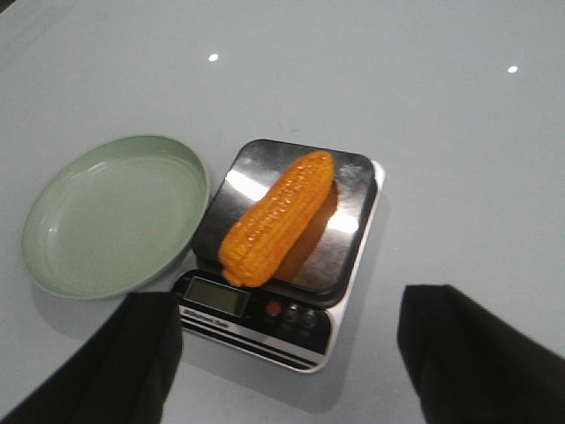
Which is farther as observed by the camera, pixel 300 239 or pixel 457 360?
pixel 300 239

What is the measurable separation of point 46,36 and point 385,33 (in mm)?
568

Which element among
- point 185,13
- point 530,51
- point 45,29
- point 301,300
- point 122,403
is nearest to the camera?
point 122,403

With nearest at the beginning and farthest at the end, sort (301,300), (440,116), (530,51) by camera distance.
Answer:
(301,300)
(440,116)
(530,51)

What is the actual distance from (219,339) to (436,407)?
0.868 ft

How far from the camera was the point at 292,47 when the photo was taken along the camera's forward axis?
1.938ft

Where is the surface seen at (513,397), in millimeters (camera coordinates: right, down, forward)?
(41, 35, 78)

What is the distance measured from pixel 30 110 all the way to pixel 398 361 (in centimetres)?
58.6

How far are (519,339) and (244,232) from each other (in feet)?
0.81

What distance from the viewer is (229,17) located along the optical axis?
26.36 inches

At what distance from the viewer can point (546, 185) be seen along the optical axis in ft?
1.28

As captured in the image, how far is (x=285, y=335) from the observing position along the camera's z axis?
12.95 inches

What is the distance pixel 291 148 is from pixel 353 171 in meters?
0.07

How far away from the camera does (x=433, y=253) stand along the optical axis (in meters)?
0.37

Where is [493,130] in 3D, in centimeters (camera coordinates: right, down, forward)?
(21.4, -7.2, 43.9)

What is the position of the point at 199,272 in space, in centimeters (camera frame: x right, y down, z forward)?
(-7.0, 6.1, 37.6)

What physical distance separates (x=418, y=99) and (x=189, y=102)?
0.922ft

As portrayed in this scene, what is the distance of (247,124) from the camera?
514mm

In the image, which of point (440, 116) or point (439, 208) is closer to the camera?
point (439, 208)

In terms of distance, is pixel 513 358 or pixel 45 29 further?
pixel 45 29

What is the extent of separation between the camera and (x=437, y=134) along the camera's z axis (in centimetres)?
45.0

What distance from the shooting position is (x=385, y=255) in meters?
0.38

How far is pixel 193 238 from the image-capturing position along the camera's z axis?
1.254 ft
